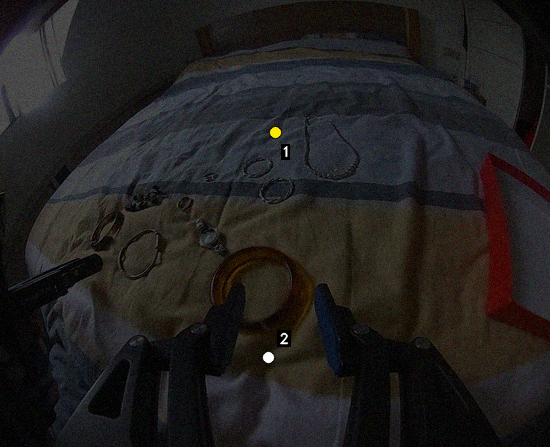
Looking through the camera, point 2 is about 0.132 meters away.
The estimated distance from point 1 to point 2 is 0.311 meters.
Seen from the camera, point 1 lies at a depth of 0.316 meters.
